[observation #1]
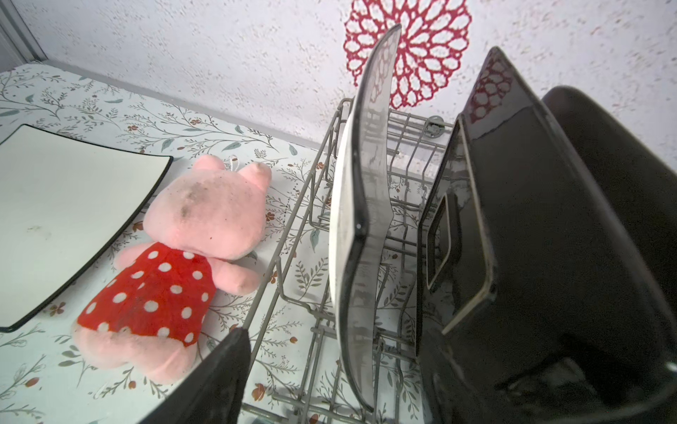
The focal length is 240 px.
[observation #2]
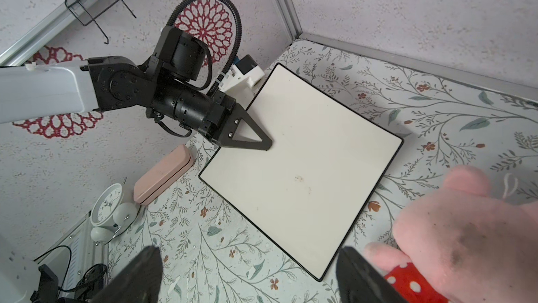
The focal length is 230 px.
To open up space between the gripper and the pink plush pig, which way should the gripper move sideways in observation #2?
left
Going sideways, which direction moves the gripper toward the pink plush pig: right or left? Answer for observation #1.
left
